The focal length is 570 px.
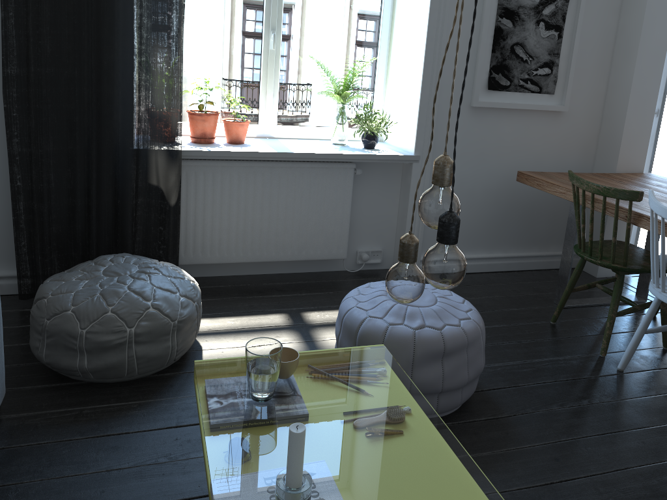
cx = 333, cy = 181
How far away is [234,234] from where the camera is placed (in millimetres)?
3234

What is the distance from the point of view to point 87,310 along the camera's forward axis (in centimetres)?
213

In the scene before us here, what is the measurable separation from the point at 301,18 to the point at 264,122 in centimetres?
68

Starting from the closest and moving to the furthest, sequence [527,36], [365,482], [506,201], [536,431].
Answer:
[536,431], [527,36], [506,201], [365,482]

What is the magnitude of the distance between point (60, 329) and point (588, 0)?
339 centimetres

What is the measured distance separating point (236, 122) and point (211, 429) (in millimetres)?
8911

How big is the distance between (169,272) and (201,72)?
144cm

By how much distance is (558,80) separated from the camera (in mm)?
3616

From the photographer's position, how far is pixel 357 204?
11.5 ft

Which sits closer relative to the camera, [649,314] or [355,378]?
[649,314]

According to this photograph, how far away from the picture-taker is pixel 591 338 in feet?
9.57

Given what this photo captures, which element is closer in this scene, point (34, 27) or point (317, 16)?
point (34, 27)

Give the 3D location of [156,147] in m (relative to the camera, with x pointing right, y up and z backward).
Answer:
(-0.88, 0.17, -2.86)

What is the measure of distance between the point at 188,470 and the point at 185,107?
2180 mm

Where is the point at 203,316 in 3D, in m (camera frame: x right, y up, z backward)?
(-0.64, -0.67, -2.83)

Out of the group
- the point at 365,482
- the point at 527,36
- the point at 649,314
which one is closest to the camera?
the point at 649,314

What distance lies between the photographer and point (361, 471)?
954 cm

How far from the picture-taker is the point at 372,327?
2121 mm

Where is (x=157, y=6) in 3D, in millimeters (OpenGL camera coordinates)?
(-832, 826, -2708)

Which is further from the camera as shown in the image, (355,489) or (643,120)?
(355,489)

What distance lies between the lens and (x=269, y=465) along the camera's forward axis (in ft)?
33.1

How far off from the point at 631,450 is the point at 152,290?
6.16 ft

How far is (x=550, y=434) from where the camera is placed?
212 cm
